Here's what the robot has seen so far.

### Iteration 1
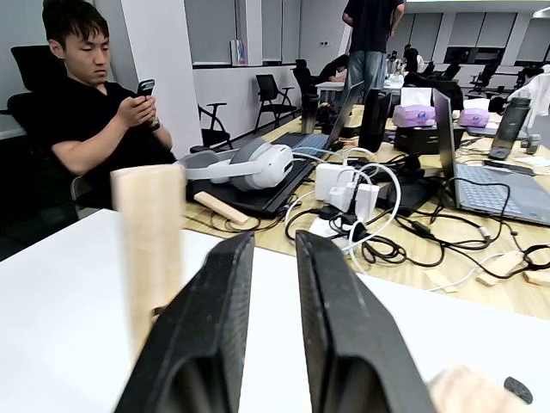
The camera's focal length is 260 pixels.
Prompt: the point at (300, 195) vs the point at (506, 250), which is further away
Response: the point at (300, 195)

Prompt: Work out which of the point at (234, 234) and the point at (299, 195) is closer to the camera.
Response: the point at (234, 234)

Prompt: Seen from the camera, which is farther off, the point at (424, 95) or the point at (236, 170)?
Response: the point at (424, 95)


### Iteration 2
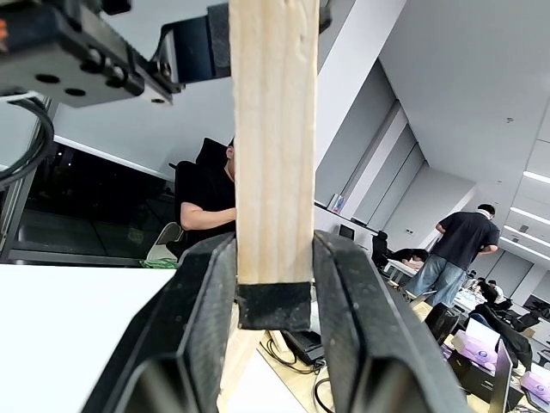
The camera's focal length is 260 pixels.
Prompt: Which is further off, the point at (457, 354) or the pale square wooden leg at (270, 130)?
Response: the point at (457, 354)

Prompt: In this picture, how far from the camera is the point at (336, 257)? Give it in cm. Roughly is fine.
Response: approximately 7 cm

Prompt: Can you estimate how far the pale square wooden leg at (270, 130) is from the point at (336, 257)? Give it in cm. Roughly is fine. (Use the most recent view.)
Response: approximately 5 cm

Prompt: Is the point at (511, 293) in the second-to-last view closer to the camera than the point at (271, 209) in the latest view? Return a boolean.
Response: false


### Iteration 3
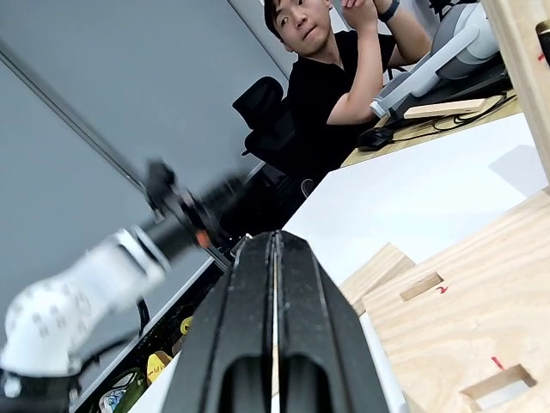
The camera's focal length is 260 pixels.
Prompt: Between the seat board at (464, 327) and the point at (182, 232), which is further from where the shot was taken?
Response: the point at (182, 232)

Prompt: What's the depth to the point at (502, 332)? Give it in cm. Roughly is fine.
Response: approximately 16 cm

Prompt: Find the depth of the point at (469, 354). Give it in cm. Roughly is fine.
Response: approximately 16 cm


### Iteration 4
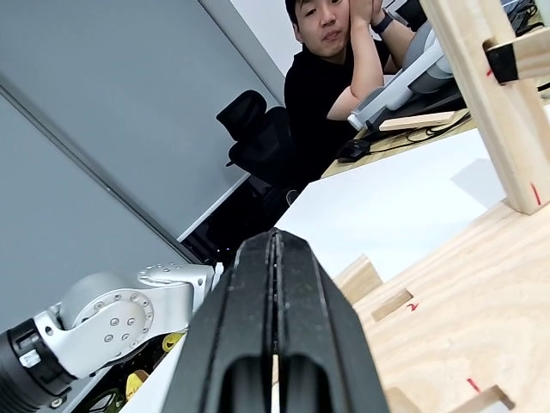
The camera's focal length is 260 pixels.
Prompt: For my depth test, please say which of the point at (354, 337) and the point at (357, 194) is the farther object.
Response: the point at (357, 194)

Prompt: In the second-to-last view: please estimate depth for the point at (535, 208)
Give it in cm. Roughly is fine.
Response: approximately 20 cm

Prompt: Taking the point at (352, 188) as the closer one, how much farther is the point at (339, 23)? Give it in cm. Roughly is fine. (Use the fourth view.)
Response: approximately 26 cm

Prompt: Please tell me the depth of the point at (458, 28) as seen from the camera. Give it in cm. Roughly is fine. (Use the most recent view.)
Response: approximately 15 cm

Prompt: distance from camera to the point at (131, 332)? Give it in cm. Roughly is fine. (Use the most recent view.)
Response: approximately 21 cm

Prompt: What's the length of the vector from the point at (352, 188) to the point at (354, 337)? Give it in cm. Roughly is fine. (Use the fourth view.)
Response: approximately 46 cm

